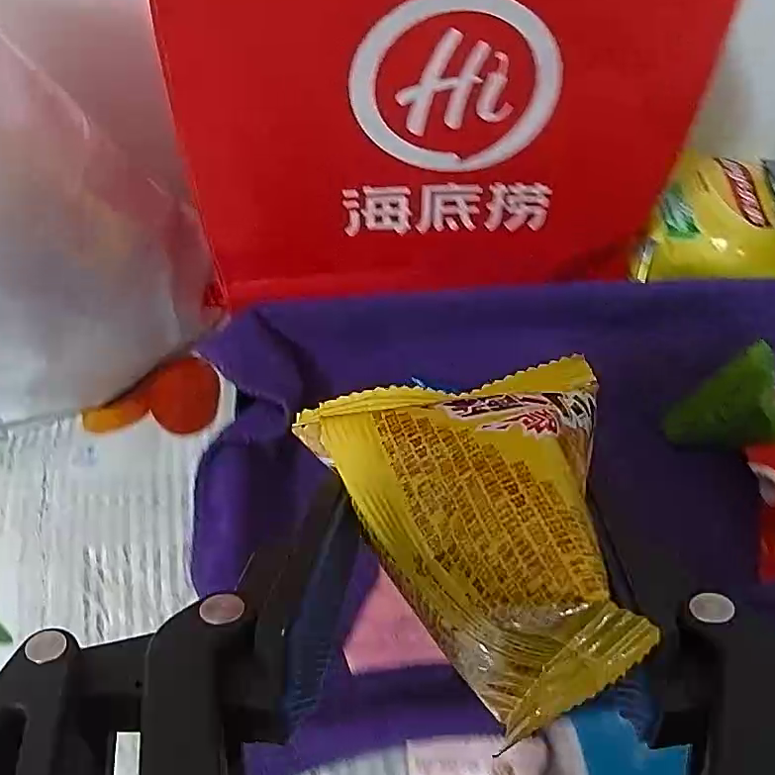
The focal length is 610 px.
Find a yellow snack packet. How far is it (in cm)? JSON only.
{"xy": [486, 523], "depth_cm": 9.5}
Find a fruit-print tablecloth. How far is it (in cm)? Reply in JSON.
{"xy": [11, 523], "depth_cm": 24.0}
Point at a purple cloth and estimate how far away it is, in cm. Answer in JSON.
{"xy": [575, 335], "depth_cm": 33.9}
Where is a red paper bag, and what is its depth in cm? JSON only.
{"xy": [436, 67], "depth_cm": 21.7}
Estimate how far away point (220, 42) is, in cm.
18.7
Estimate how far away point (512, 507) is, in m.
0.095
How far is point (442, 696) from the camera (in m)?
0.207
